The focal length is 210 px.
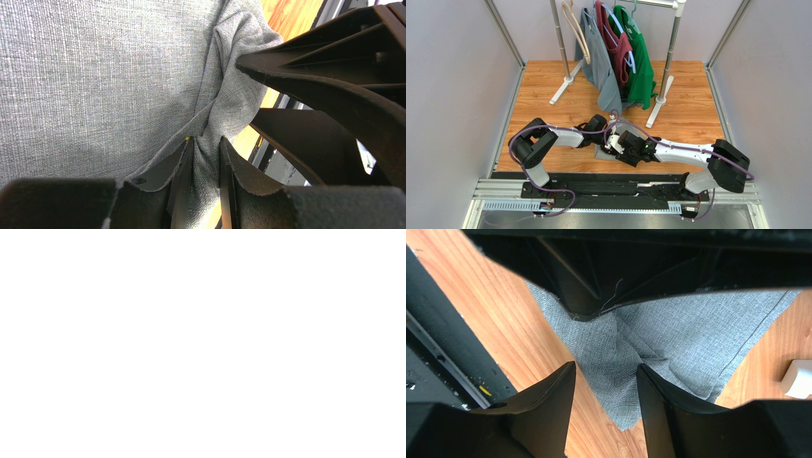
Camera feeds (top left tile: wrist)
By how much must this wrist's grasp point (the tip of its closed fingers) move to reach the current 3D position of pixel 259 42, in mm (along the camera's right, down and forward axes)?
(41, -75, 7)

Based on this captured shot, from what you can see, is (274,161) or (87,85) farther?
(274,161)

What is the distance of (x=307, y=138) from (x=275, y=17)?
0.126 m

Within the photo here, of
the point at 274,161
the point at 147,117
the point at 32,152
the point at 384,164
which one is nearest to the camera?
the point at 384,164

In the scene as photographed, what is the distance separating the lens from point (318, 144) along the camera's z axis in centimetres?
13.7

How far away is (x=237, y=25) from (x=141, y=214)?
14.5cm

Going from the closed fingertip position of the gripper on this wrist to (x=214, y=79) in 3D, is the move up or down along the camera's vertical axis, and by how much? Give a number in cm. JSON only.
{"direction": "up", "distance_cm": 4.6}

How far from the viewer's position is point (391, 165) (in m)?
0.062

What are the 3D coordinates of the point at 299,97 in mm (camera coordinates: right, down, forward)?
(46, -9, 102)

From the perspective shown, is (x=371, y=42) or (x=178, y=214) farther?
(x=371, y=42)

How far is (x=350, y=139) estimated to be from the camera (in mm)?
134

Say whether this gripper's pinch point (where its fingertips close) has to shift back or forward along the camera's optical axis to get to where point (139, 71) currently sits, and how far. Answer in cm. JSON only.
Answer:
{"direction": "back", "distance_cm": 3.0}

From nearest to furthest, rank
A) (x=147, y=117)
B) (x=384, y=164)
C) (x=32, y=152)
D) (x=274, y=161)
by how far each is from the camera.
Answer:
(x=384, y=164) → (x=32, y=152) → (x=147, y=117) → (x=274, y=161)

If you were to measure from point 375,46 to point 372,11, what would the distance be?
0.022 meters

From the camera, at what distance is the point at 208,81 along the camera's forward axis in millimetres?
151

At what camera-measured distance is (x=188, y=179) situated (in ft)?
0.333

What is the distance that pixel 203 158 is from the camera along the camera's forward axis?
0.136 metres

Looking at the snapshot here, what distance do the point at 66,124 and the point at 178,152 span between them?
0.057 metres

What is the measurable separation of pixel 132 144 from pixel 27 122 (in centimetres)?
5.1

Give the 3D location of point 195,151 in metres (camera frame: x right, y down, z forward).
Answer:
(-0.007, 0.023, 0.137)

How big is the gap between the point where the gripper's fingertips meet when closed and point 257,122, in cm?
4.6

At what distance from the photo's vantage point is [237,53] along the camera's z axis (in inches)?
5.79

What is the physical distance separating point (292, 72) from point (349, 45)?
0.028 m

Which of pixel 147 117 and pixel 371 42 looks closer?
pixel 371 42

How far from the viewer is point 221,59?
0.497ft

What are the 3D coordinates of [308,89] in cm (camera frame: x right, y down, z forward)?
(4.7, -1.2, 9.4)

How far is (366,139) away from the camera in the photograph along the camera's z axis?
0.234 feet
